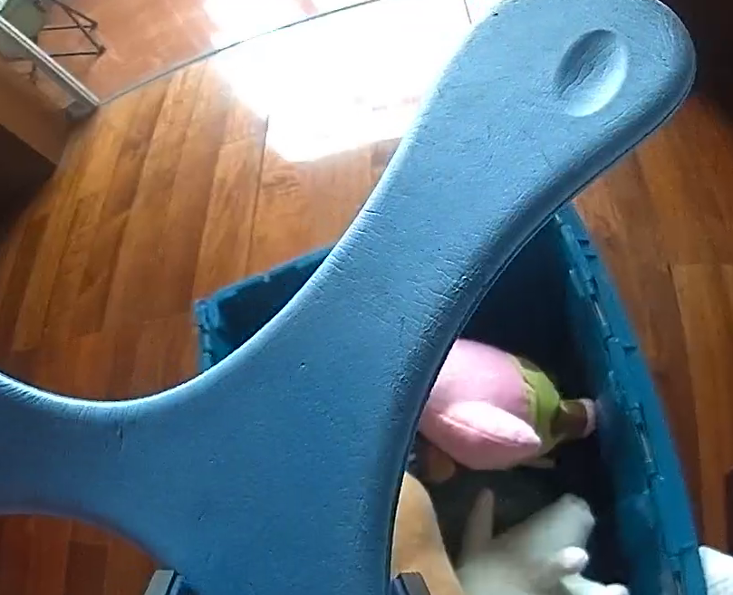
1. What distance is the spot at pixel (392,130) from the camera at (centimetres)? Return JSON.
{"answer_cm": 107.9}
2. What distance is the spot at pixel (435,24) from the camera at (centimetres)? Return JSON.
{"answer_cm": 121.0}
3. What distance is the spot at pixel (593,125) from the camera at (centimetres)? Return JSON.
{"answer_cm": 10.1}
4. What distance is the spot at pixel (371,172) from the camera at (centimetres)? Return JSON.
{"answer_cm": 104.5}
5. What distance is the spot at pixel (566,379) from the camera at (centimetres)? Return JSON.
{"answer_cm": 57.9}
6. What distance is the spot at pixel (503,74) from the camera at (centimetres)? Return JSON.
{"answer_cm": 10.8}
